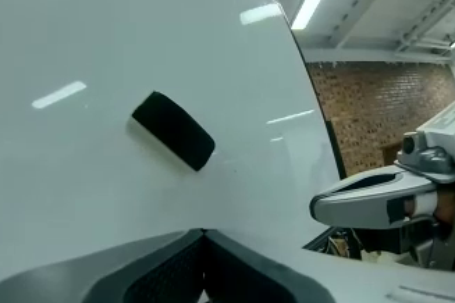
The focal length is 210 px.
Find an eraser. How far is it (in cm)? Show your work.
Pixel: (171, 128)
Edges: (143, 101), (209, 157)
Apparent size = √((209 − 143)² + (157 − 101)²) = 87 px
Physical size ≈ 12.1 cm
Depth = focal length × physical size / apparent size = 210 × 12.1 / 87 = 29.2 cm
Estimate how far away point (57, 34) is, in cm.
24.0
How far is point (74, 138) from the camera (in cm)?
22.0
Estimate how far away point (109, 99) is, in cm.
26.0
